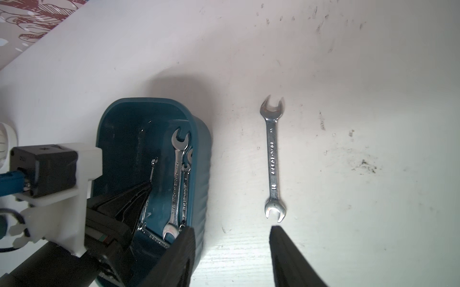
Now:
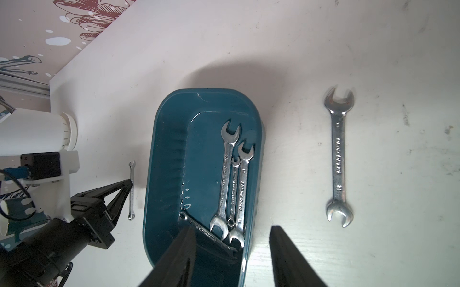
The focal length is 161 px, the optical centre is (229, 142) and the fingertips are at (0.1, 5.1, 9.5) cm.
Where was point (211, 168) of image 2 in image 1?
[163, 176]
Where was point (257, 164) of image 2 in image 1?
[195, 168]
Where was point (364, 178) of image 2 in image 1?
[294, 177]
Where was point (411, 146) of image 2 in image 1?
[327, 147]
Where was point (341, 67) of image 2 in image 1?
[272, 79]
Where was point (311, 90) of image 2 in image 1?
[250, 99]
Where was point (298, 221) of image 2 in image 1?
[243, 221]
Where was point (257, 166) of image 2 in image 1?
[195, 170]
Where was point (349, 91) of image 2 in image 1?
[279, 100]
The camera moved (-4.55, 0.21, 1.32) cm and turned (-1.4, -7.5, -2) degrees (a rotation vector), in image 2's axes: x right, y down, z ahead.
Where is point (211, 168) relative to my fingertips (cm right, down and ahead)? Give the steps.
Same point in image 1: (163, 176)
Lens distortion: small
Without the rotation = (163, 176) rotated by (1.4, 7.5, 2) degrees = (186, 169)
Disparity in x = 186 - 211 = -25 px
Pixels from centre = 186 - 229 = -43 px
Depth = (focal length * move right - pixels from centre * move ahead) / disparity = (161 * (-4.55) - (-43) * 1.32) / (-25) = (-732.55 - (-56.76)) / (-25) = -675.79 / (-25) = 27.0 cm
Right of the camera ~ -2.9 cm
Down from the camera ~ 4.0 cm
Offset = (right, down, depth) - fingertips = (-2.9, 4.0, 27.0) - (0.1, 5.1, 9.5) = (-3.0, -1.1, 17.5) cm
Between the fingers? no
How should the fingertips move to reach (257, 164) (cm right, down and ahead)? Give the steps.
Same point in image 1: (195, 168)
Lens distortion: small
Without the rotation = (195, 168) rotated by (1.4, 7.5, 2) degrees = (216, 163)
Disparity in x = 216 - 257 = -41 px
Pixels from centre = 216 - 229 = -13 px
Depth = (focal length * move right - pixels from centre * move ahead) / disparity = (161 * (-4.55) - (-13) * 1.32) / (-41) = (-732.55 - (-17.16)) / (-41) = -715.39 / (-41) = 17.4 cm
Right of the camera ~ 3.0 cm
Down from the camera ~ 2.2 cm
Offset = (right, down, depth) - fingertips = (3.0, 2.2, 17.4) - (0.1, 5.1, 9.5) = (2.9, -2.9, 7.9) cm
Between the fingers? no
